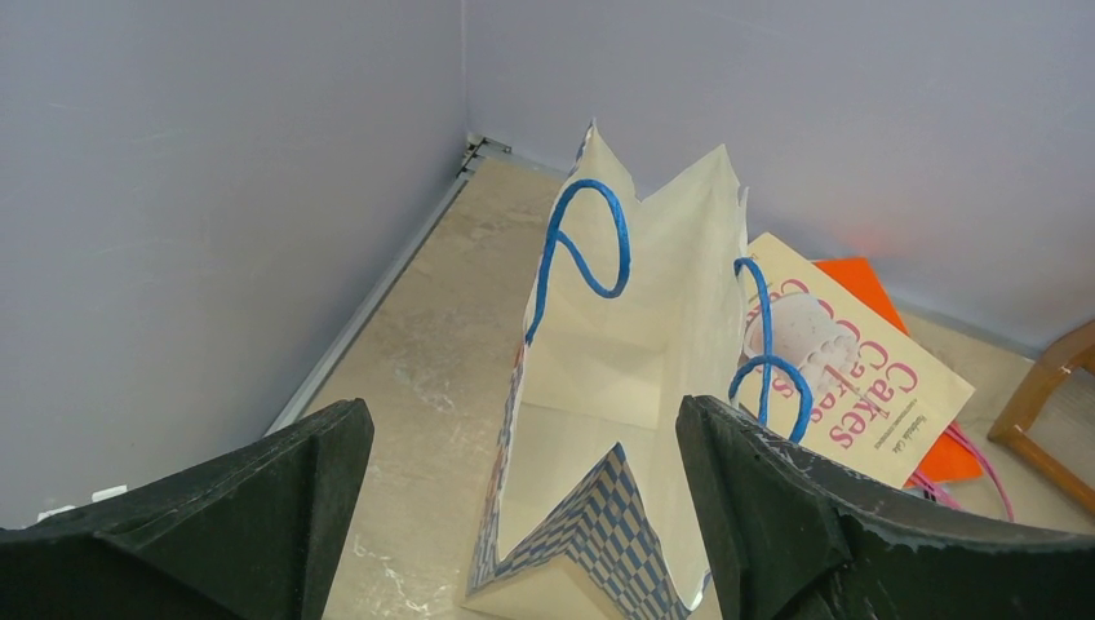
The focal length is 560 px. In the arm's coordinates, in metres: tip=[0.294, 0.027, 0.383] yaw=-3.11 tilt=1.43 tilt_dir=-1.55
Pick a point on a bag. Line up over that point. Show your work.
Bag: at (607, 375)
Where the gripper would land: (496, 596)
Gap right in the image ~ 0.100 m
Gap up in the image ~ 0.207 m
Image right, in the arm's axes = (cos(yaw), sin(yaw)) = (cos(-3.11), sin(-3.11)) = (-1.000, -0.032)
Image up, in the arm's axes = (-sin(yaw), cos(yaw)) = (0.032, -1.000)
Move = gap right * image right + gap up * image up = 0.100 * (-1.000, -0.032) + 0.207 * (0.032, -1.000) = (-0.093, -0.210) m
New position = tip + move = (0.294, 0.027) + (-0.093, -0.210) = (0.201, -0.183) m
Length of the move = sqrt((-0.093)**2 + (-0.210)**2) = 0.230 m
Lined up before the move (within 0.02 m)? 0.230 >= 0.02, so no
